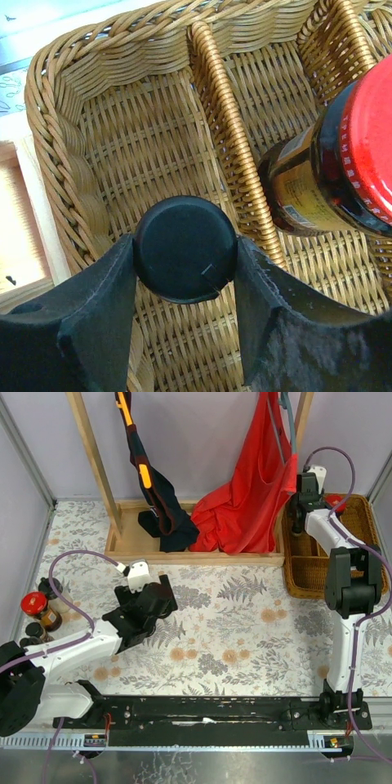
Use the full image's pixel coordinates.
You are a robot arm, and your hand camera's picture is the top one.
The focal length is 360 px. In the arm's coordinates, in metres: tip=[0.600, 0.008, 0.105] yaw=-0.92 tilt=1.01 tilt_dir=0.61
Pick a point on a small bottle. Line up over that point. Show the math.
Small bottle: at (184, 238)
Spot straight below the gripper: (185, 241)
Offset right in the image ≈ -0.002 m
Offset up in the image ≈ 0.001 m
Image right, in the arm's axes = (cos(yaw), sin(yaw)) = (cos(-0.92), sin(-0.92)) = (0.606, -0.796)
Image up, in the arm's axes = (-sin(yaw), cos(yaw)) = (0.796, 0.606)
Move = offset right × image right + offset up × image up = -0.002 × (0.606, -0.796) + 0.001 × (0.796, 0.606) = (0.000, 0.002) m
Goal = tip + move = (0.600, 0.008) + (0.000, 0.002) = (0.600, 0.010) m
Distance to move = √(0.000² + 0.002²) = 0.002 m
Lined up before the move (within 0.02 m)? 0.002 < 0.02, so yes
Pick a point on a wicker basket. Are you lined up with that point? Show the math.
Wicker basket: at (83, 107)
Spot straight below the gripper: (185, 241)
Offset right in the image ≈ -0.066 m
Offset up in the image ≈ 0.090 m
Image right, in the arm's axes = (cos(yaw), sin(yaw)) = (cos(-0.92), sin(-0.92)) = (0.606, -0.796)
Image up, in the arm's axes = (-sin(yaw), cos(yaw)) = (0.796, 0.606)
Move = offset right × image right + offset up × image up = -0.066 × (0.606, -0.796) + 0.090 × (0.796, 0.606) = (0.032, 0.107) m
Goal = tip + move = (0.600, 0.008) + (0.032, 0.107) = (0.632, 0.115) m
Distance to move = √(0.032² + 0.107²) = 0.112 m
Lined up (within 0.02 m)? 0.112 ≥ 0.02, so no
